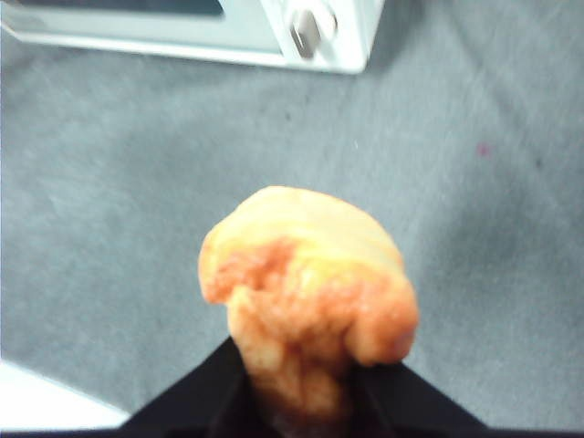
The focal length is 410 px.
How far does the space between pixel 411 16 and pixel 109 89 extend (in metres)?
0.29

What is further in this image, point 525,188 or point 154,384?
point 154,384

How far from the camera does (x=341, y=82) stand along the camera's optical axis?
1.129ft

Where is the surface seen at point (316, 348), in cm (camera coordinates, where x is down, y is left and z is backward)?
(2.5, -0.3, -8.0)

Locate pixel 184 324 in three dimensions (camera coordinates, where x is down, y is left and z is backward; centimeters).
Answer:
(8.2, 8.8, -31.7)

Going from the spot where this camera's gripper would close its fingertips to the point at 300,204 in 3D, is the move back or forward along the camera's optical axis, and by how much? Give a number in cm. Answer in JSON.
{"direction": "back", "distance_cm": 2.7}

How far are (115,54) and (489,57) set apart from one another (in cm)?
34.7

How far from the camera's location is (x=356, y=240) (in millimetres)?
90

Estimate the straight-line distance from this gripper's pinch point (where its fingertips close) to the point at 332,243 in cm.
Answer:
4.6

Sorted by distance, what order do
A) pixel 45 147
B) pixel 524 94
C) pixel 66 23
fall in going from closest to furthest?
pixel 524 94 < pixel 66 23 < pixel 45 147

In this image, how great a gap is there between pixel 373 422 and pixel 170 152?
333 millimetres

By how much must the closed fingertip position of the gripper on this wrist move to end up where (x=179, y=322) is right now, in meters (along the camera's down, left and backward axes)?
(0.051, 0.094, -0.195)

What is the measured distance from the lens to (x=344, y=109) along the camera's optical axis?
1.104 ft

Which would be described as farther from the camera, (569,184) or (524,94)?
(524,94)

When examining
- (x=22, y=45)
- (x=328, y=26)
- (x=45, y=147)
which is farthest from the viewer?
(x=22, y=45)

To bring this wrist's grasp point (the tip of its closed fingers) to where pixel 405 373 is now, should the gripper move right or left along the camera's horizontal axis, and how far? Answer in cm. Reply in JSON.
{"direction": "right", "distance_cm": 2.0}

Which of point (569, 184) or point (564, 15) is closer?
point (569, 184)

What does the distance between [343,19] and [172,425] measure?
25.6 centimetres

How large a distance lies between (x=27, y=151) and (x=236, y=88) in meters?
0.22

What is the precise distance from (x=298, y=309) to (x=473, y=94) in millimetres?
293

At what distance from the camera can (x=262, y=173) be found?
33.9 cm

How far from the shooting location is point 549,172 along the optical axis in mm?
284

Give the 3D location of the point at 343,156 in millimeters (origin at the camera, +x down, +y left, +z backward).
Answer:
(-49, -35, -325)

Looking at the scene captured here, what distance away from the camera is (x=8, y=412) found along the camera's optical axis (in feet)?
1.08

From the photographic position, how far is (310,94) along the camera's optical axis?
348 millimetres

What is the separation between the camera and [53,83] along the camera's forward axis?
42.5 cm

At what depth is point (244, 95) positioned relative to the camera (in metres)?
0.36
